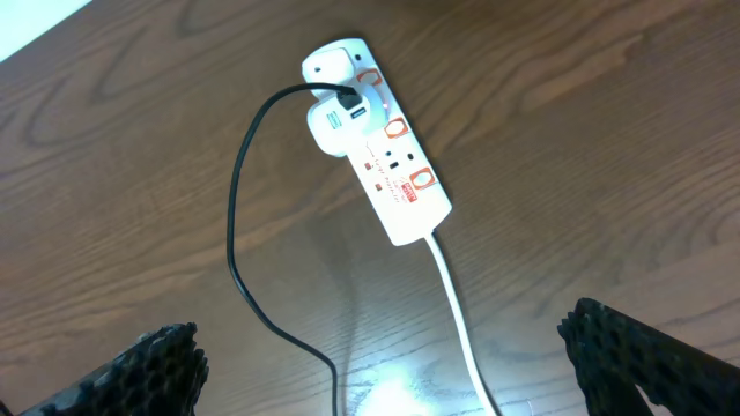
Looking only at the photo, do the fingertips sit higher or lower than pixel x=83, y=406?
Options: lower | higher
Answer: higher
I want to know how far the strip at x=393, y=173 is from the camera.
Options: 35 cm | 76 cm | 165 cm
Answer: 35 cm
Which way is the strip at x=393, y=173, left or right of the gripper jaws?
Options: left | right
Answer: right
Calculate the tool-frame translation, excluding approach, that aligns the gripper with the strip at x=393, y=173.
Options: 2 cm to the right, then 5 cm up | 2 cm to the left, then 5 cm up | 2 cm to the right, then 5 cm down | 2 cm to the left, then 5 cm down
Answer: 2 cm to the right, then 5 cm down
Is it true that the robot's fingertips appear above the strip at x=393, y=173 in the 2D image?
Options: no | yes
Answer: no
